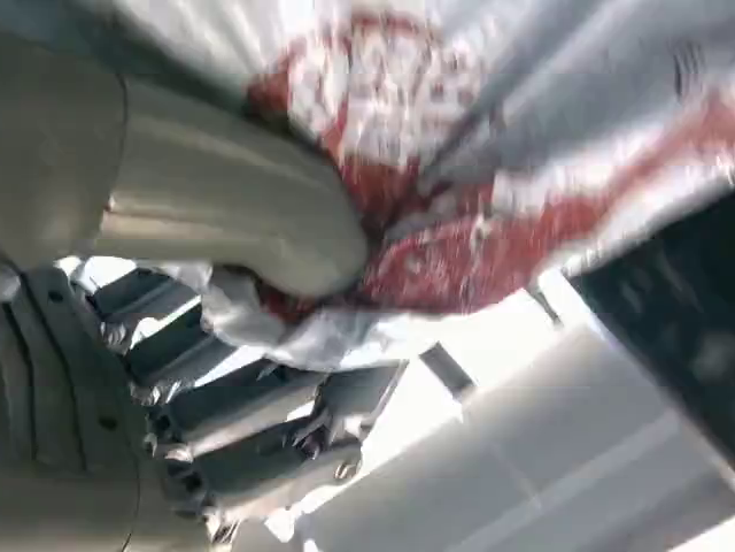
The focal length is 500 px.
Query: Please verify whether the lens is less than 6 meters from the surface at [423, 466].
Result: yep
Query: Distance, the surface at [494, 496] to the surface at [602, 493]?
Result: 0.61 meters
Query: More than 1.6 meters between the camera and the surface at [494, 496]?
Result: yep
